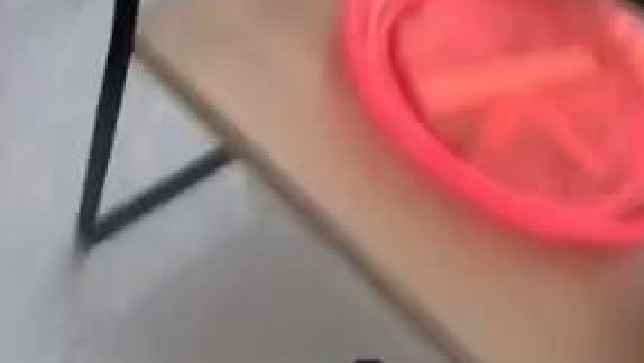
Let me know the depth of point (506, 319). Give it in cm. Number only. Answer: 23.2
Tell me how far into the scene point (28, 48) sits, measured from the camera. Give it in cm. Number only. Answer: 42.6
Can you tell if point (333, 272) is closer to the camera than point (416, 249)? Reply YES or NO. Answer: NO
